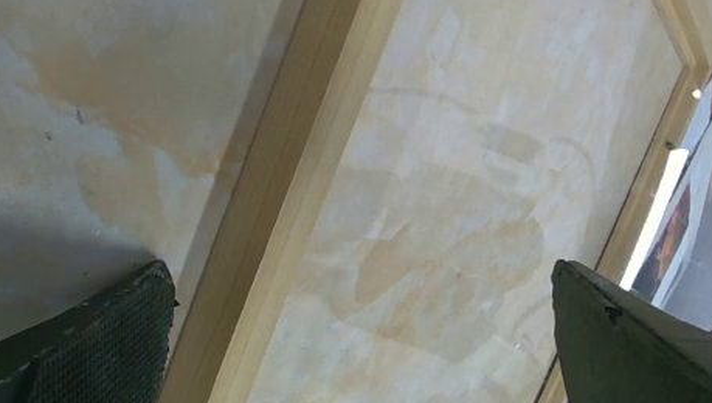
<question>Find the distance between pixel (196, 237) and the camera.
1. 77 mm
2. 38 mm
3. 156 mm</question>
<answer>3</answer>
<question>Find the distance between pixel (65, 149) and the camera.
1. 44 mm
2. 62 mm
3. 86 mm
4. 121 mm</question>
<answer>4</answer>
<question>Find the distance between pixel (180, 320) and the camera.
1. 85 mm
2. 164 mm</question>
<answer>2</answer>
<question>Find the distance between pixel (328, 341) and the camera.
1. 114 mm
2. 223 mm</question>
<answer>2</answer>
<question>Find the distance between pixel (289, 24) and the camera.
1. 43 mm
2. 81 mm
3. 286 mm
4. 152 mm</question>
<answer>4</answer>
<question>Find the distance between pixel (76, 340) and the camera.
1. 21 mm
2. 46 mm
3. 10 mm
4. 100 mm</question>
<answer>4</answer>
